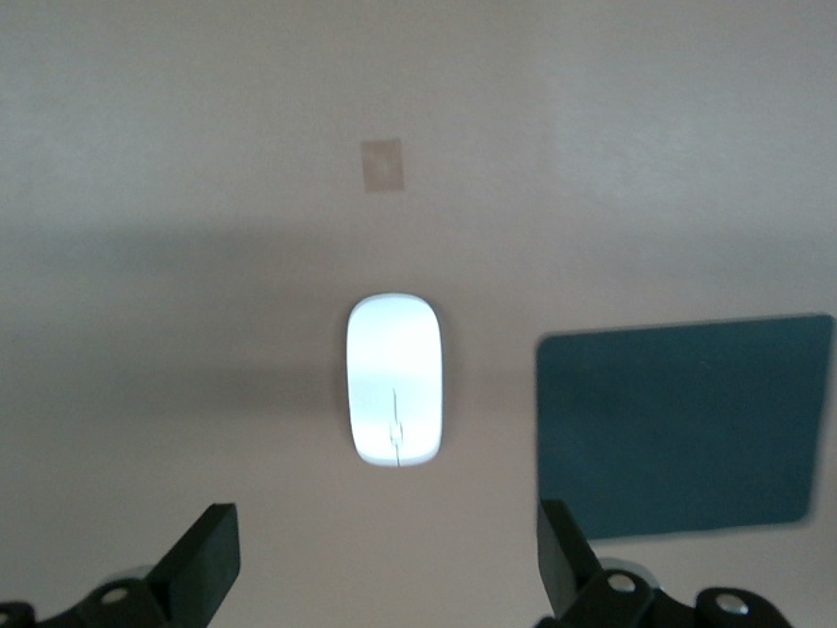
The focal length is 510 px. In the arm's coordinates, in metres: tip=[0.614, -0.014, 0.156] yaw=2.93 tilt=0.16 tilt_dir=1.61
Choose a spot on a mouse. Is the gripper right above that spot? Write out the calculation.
Mouse: pixel (394, 336)
Spot straight below the gripper: (395, 356)
Error right in the picture ≈ -0.001 m
Error up in the picture ≈ 0.013 m
Picture right, in the arm's axes = (cos(yaw), sin(yaw)) = (cos(2.93), sin(2.93)) = (-0.978, 0.210)
Picture up, in the arm's axes = (-sin(yaw), cos(yaw)) = (-0.210, -0.978)
Move = error right × picture right + error up × picture up = -0.001 × (-0.978, 0.210) + 0.013 × (-0.210, -0.978) = (-0.002, -0.013) m
Target = tip + move = (0.614, -0.014) + (-0.002, -0.013) = (0.612, -0.027) m
Length of the move = √((-0.002)² + (-0.013)²) = 0.013 m
Lined up (within 0.02 m)? 0.013 < 0.02, so yes
